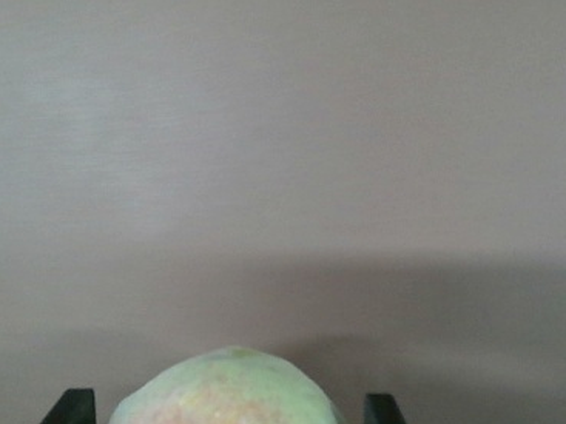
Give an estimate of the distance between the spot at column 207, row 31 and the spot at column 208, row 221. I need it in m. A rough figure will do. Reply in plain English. About 0.07 m.
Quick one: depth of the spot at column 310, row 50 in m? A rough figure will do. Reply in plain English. I'd say 0.23 m.
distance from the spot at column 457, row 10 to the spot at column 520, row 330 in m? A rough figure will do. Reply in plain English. Somewhere around 0.13 m.
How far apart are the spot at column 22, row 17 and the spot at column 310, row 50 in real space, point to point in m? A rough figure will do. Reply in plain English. They're about 0.12 m apart.
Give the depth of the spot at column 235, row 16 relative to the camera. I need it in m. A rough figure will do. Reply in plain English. Maybe 0.23 m.
